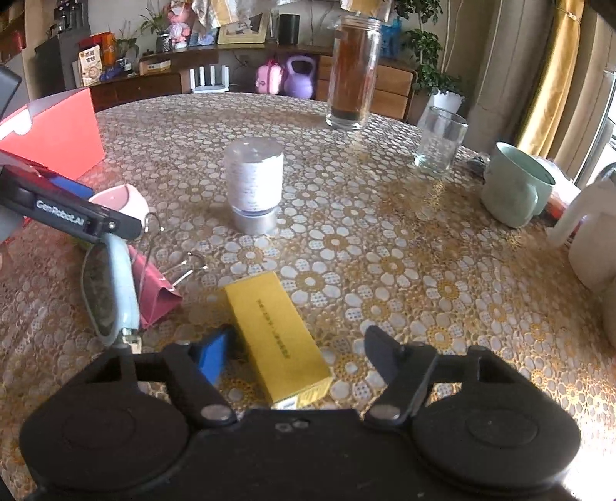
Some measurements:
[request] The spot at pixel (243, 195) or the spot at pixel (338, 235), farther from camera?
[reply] The spot at pixel (338, 235).
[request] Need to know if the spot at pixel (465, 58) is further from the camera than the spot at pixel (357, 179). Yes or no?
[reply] Yes.
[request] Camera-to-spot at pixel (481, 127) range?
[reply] 125.6 centimeters.
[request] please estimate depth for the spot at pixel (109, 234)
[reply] 15.5 centimeters.
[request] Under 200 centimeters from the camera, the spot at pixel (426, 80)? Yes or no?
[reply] Yes.
